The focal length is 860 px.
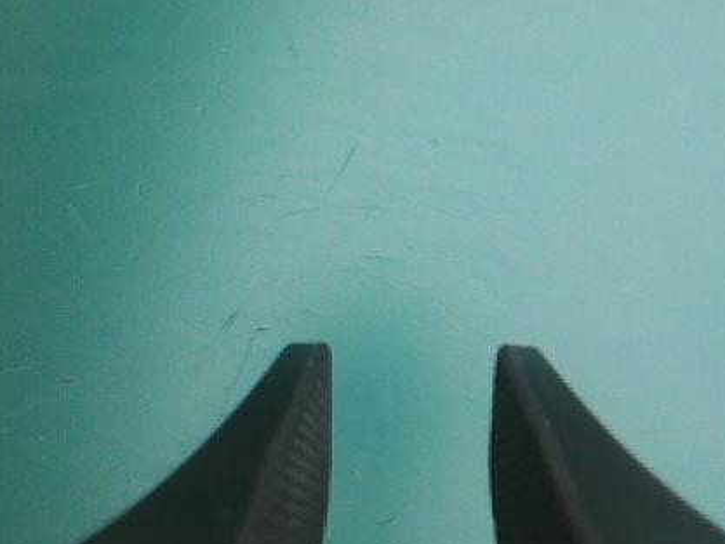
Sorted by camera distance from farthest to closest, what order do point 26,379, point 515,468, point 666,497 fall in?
point 26,379 > point 515,468 > point 666,497

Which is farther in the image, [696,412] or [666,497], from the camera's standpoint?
[696,412]

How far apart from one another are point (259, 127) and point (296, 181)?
0.028m

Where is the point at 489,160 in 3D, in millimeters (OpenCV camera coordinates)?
(55, -48, 369)

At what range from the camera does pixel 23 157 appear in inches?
14.44

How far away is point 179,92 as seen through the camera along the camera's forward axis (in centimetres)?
36.9

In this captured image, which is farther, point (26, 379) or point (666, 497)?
point (26, 379)

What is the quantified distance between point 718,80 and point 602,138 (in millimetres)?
59

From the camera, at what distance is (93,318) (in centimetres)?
36.3

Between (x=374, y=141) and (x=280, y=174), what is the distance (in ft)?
0.141

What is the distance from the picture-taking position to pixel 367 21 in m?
0.371

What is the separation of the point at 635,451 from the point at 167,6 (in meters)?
0.274

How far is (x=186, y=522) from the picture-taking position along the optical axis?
0.079 meters

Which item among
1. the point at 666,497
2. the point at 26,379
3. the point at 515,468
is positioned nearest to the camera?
the point at 666,497

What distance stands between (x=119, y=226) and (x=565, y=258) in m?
0.189

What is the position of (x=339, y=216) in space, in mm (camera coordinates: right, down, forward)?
(-10, -24, 367)

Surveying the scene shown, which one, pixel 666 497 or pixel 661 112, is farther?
pixel 661 112

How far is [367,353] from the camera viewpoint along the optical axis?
364mm

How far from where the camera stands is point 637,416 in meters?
0.363

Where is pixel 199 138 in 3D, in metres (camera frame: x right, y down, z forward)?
(-0.070, -0.057, 0.368)

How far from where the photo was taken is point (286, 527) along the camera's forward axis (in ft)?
0.296

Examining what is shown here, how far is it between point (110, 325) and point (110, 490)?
6.5 centimetres

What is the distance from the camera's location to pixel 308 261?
366mm
